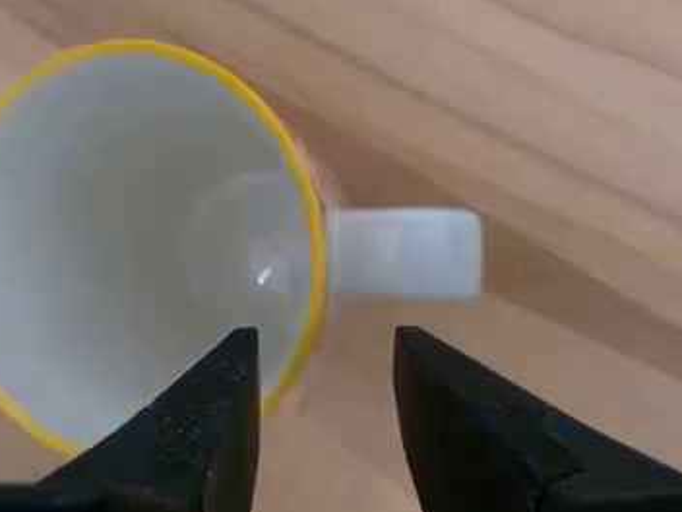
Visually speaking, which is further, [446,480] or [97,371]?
[97,371]

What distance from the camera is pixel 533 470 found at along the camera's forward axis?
0.064 meters

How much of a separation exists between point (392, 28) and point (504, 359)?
0.119 meters

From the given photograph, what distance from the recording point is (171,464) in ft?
0.200

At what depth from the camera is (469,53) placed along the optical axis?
21.8 centimetres

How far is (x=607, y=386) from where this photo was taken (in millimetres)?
210

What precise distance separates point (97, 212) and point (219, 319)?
0.227 feet

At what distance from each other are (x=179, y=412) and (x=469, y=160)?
166mm

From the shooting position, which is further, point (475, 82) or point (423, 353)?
point (475, 82)

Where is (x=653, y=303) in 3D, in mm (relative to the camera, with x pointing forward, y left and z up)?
(208, -97, -15)

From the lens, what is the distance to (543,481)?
0.204 feet

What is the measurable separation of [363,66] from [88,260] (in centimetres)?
11.7

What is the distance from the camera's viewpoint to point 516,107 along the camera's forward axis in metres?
0.215

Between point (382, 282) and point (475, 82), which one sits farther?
point (475, 82)

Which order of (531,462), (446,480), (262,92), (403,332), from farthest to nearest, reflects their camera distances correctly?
(262,92) > (403,332) > (446,480) > (531,462)

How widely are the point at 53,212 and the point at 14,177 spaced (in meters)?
0.015

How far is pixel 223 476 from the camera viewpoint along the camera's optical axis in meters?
0.069

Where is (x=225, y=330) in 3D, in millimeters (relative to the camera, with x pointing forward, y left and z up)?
(223, 42, -27)

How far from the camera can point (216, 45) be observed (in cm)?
23.4

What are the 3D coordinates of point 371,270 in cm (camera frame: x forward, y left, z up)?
(13.1, -0.6, -0.3)

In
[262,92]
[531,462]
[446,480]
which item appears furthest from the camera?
[262,92]

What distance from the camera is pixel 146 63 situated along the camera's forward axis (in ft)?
0.430

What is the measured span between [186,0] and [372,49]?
0.247 ft
